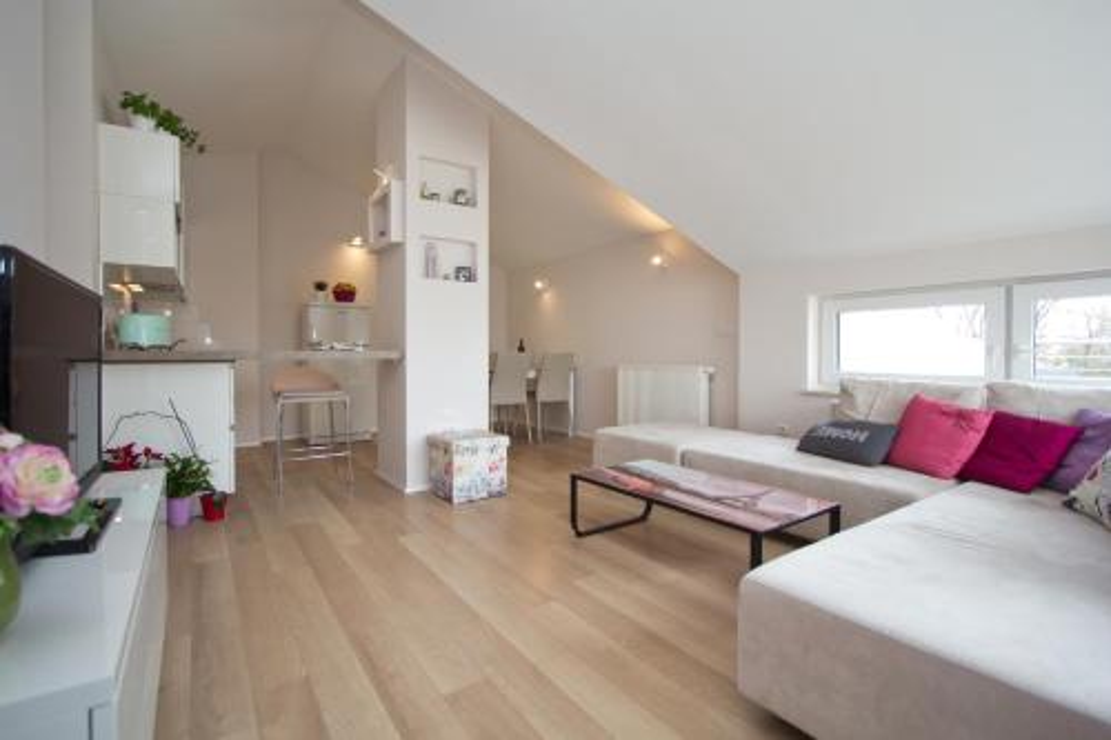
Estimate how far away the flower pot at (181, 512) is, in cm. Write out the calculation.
Edge pixels: (179, 497), (179, 527)
True span ≈ 16.3 cm
Span in pixels = 527 - 497 = 30 px
Focal length ≈ 530 px
Depth = focal length * true span / span in pixels = 530 * 16.3 / 30 = 288.0 cm
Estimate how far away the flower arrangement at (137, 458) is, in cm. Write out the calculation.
Edge pixels: (102, 462), (163, 455)
True span ≈ 30.0 cm
Span in pixels = sqrt((163 - 102)^2 + (462 - 455)^2) = 61 px
Depth = focal length * true span / span in pixels = 530 * 30.0 / 61 = 260.7 cm
